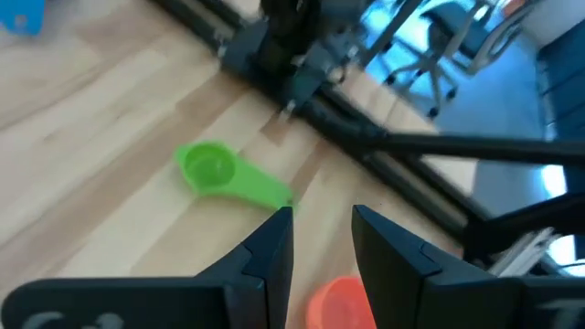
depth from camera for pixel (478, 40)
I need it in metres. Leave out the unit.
1.77
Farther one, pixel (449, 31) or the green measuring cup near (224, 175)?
pixel (449, 31)
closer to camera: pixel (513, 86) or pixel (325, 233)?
pixel (325, 233)
